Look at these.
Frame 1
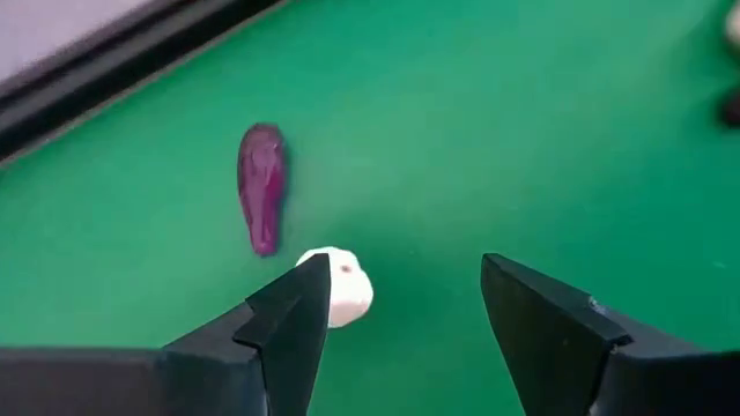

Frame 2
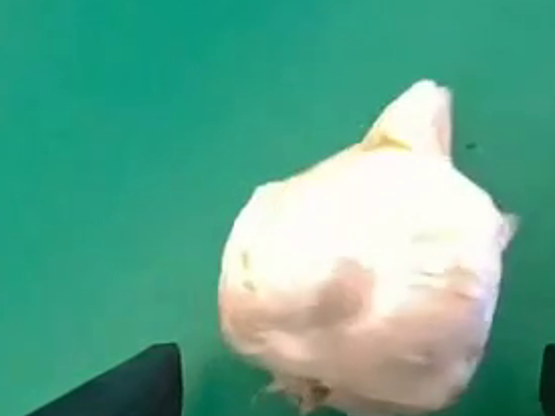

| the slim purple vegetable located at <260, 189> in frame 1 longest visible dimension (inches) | 2.3 |
